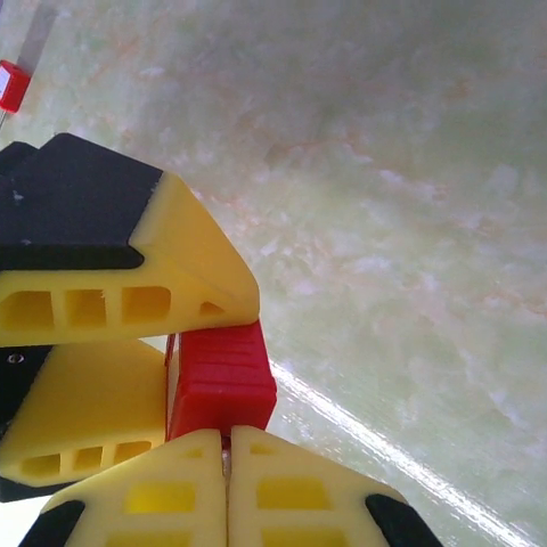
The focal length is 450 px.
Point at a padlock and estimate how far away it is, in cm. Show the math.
Location: (219, 376)
Edge pixels: (177, 382), (274, 378)
Apparent span = sqrt((274 - 177)**2 + (382 - 378)**2) = 97 px
Actual span ~ 2.0 cm
Depth = focal length * actual span / apparent span = 450 * 2.0 / 97 = 9.3 cm
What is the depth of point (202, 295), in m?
0.095
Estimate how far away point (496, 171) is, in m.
0.238
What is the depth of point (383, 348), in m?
0.270
